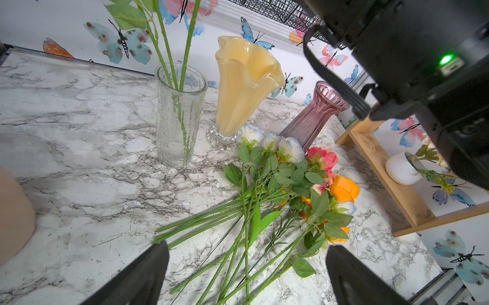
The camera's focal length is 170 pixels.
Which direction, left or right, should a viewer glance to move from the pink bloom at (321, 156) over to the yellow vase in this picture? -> left
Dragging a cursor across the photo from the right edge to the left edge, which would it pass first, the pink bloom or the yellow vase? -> the pink bloom
